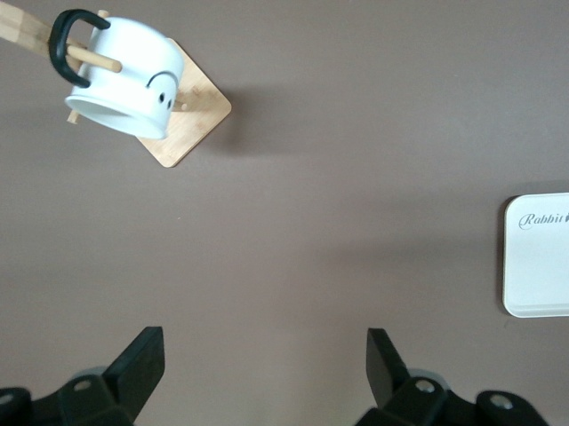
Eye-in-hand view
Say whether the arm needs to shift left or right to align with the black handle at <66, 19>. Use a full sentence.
From the hand's current position, the black handle at <66, 19> is to the left.
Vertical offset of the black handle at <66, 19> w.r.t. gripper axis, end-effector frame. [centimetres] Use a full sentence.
Viewed through the wrist-mounted camera, the black handle at <66, 19> is displaced vertically from the gripper's boresight by 20 cm up.
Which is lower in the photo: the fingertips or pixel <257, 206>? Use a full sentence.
In the photo, the fingertips appear lower than pixel <257, 206>.
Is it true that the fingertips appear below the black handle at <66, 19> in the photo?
Yes.
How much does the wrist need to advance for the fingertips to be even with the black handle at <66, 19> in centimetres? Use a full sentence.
The axial distance from the jaws to the black handle at <66, 19> is 11 cm.
